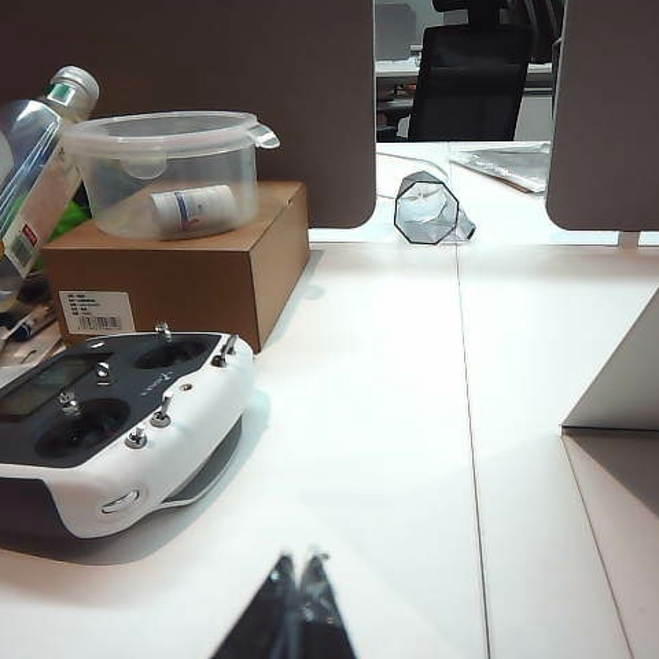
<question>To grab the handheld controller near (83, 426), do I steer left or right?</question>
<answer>left</answer>
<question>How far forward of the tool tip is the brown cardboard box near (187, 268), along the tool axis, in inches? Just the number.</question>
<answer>14.7</answer>
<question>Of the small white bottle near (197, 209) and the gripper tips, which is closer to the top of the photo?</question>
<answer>the small white bottle near (197, 209)</answer>
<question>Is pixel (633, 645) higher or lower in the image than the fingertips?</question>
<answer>lower</answer>
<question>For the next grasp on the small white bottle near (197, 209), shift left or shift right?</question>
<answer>left</answer>
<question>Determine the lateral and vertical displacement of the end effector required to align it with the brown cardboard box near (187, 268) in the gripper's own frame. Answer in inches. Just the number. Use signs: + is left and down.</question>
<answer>[5.6, 3.4]</answer>
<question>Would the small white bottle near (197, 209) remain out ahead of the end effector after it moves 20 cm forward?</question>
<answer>yes</answer>
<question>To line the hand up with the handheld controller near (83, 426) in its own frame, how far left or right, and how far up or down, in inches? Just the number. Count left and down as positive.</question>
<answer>[5.9, 4.3]</answer>
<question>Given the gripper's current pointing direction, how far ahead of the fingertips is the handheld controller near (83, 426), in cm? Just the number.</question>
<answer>19.3</answer>
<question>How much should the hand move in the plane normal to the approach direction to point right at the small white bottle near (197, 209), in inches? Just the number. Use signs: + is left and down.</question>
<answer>[5.5, 1.9]</answer>
